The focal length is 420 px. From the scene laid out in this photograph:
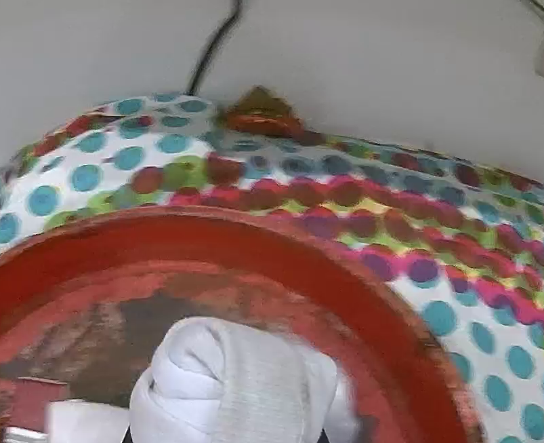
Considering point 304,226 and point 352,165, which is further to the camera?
point 352,165

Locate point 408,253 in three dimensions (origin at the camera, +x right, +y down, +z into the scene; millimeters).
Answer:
(95, 19, 281)

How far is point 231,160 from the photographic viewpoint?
33.1cm

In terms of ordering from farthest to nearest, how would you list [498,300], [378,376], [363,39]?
1. [363,39]
2. [498,300]
3. [378,376]

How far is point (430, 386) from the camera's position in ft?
0.618

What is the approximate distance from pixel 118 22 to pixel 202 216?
0.216 meters

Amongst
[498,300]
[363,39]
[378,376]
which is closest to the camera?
[378,376]

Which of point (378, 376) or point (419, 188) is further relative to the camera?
point (419, 188)

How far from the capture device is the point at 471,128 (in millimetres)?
351

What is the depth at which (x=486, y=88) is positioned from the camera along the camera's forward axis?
32.0 centimetres

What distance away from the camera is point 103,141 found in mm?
308

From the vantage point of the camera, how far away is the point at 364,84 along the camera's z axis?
0.346 m

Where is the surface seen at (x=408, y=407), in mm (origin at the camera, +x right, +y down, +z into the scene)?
(76, 96, 201)

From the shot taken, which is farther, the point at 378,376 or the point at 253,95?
the point at 253,95

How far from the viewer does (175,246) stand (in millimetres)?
255

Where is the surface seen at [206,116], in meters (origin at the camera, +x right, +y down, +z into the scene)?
(-0.053, -0.091, 0.347)

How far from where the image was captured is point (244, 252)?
25.1 cm

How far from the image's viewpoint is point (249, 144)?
1.154 ft

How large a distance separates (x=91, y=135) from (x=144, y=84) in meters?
0.087

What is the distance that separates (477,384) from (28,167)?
366 millimetres

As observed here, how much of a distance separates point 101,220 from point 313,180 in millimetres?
165

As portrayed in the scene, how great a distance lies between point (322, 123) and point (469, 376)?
0.251 m

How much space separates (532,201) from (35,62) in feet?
1.630
